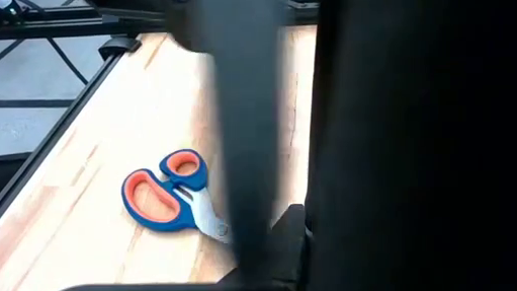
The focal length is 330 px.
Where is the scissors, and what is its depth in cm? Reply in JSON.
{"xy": [181, 193], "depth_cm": 28.9}
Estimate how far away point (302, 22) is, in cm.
49.7
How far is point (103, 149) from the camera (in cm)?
34.4
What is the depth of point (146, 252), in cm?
25.9
